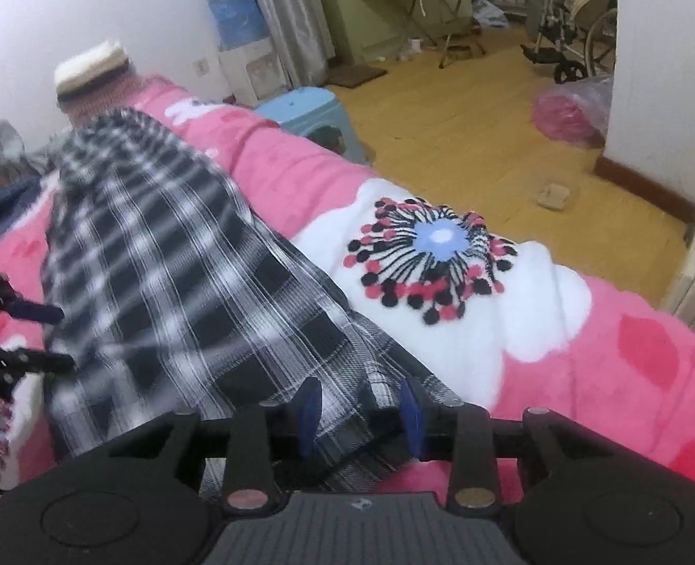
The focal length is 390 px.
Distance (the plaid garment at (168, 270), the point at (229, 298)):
83mm.
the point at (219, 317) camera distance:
236mm.
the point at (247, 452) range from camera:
69mm.
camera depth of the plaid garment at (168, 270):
288mm.
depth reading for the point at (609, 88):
903mm.
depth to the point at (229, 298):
244mm.
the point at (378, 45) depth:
1914mm.
